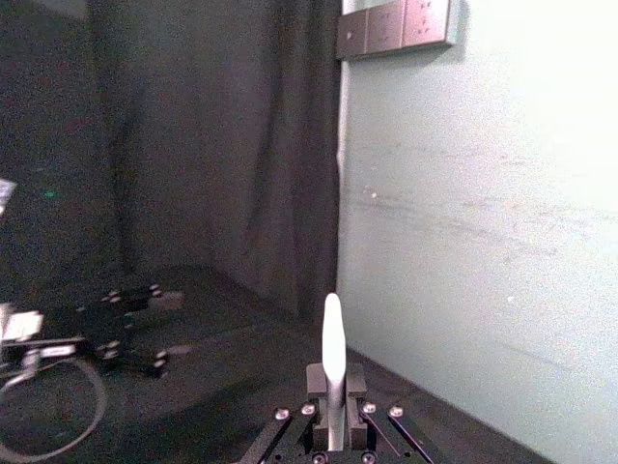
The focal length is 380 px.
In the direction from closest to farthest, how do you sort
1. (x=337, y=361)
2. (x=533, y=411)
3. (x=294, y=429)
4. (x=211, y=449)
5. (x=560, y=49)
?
(x=294, y=429) → (x=337, y=361) → (x=211, y=449) → (x=560, y=49) → (x=533, y=411)

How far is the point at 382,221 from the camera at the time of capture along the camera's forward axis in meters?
0.87

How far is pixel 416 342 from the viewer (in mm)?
844

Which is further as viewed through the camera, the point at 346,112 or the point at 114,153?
the point at 346,112

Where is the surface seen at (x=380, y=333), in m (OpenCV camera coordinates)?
(0.175, 0.242, 0.916)

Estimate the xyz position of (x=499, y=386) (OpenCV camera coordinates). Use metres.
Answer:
(0.364, 0.292, 0.717)

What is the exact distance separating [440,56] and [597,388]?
62.8cm

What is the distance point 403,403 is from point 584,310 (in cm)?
37.2

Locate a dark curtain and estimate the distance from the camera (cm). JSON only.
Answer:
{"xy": [194, 145], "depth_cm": 82.0}

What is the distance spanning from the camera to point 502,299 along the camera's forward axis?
0.69m

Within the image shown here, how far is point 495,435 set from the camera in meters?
0.40

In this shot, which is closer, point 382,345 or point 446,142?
point 446,142

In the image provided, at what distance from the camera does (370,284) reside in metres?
0.92

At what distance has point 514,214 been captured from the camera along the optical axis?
0.66 m

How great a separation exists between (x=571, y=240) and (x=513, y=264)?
10.0 cm

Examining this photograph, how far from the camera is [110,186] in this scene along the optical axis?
2.484 feet

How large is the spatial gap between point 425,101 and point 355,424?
0.74m

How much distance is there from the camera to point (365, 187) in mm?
892
